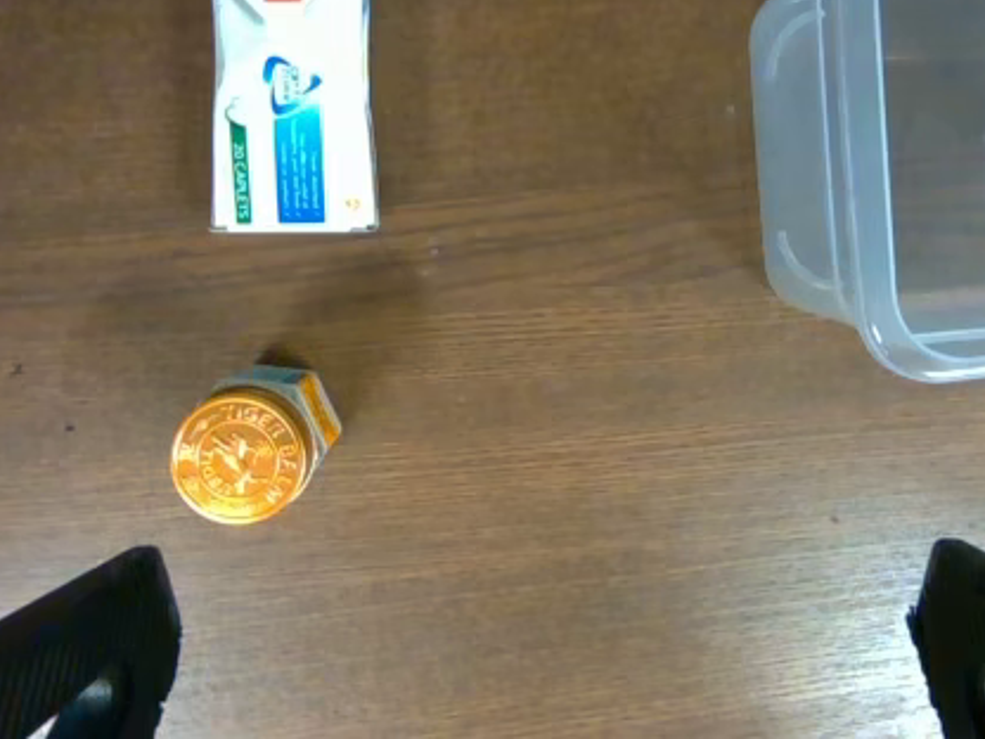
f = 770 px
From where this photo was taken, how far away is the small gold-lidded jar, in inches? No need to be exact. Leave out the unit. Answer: 9
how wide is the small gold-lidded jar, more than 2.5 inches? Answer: nope
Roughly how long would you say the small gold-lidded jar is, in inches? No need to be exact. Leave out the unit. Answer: 2
